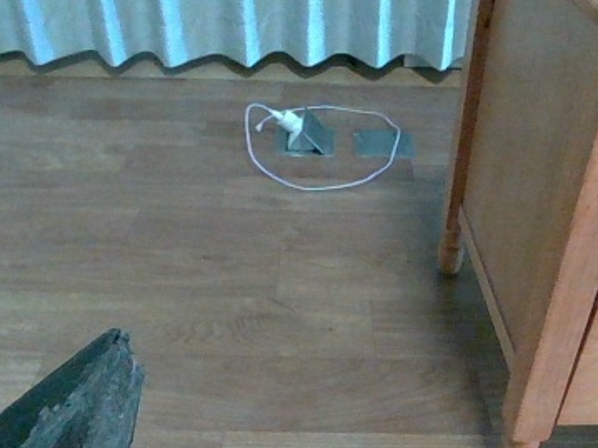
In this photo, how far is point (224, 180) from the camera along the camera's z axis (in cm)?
119.7

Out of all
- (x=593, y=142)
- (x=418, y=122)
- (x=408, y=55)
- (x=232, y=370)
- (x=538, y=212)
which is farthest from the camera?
(x=408, y=55)

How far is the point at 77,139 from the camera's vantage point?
4.345ft

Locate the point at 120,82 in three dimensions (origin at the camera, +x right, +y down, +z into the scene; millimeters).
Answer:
(-411, -328, 1566)

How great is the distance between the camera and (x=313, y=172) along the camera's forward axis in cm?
123.0

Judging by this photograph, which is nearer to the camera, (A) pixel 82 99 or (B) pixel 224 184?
(B) pixel 224 184

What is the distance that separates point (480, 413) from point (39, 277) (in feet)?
2.094

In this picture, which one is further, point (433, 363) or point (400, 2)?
point (400, 2)

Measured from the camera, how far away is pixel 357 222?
3.590 feet

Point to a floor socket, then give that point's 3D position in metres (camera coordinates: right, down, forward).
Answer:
[307,135], at (0.018, -0.173, 1.311)

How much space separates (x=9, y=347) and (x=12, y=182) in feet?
1.381

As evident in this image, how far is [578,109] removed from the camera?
0.450 meters

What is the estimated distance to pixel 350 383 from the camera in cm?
80.5

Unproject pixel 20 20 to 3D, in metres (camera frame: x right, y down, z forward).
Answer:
(-0.624, -0.457, 1.526)

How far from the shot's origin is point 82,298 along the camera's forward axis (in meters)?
0.938

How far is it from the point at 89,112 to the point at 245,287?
67.8 centimetres

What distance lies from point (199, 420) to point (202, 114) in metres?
0.814

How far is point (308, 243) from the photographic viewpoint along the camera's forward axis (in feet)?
3.427
